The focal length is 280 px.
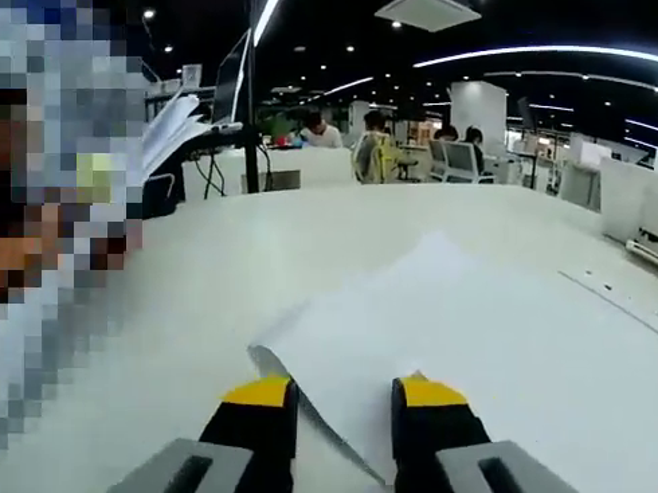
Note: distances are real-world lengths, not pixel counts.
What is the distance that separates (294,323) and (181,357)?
72mm

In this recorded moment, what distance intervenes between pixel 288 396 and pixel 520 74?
20.210 ft

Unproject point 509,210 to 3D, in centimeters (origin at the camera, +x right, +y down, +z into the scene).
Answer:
(34.0, -7.1, 45.1)

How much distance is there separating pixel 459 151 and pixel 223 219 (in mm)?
2857

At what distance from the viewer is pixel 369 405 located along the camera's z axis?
0.360 ft

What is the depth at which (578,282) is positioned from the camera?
0.197 meters

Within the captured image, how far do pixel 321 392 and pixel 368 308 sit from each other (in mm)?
76

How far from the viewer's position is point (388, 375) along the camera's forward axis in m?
0.127

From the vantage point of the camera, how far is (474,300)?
18.5 centimetres

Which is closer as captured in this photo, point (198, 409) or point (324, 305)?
point (198, 409)

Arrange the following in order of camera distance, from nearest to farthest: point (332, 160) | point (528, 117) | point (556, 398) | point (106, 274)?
1. point (556, 398)
2. point (106, 274)
3. point (332, 160)
4. point (528, 117)

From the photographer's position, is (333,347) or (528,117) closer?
(333,347)

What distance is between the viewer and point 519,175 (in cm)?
279.0

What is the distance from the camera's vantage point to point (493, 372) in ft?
0.391

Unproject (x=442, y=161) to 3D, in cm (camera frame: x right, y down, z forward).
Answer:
(137.1, -104.0, 313.3)

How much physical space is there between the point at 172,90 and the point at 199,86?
448 millimetres

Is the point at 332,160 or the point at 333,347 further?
the point at 332,160

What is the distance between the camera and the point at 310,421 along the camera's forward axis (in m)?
0.103

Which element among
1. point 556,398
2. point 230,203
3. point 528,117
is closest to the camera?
point 556,398

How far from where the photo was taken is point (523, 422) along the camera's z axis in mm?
86

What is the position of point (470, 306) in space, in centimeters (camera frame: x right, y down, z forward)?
(9.9, 4.2, 17.8)

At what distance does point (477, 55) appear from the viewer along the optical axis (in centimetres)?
336.4

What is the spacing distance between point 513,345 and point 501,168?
3427 mm
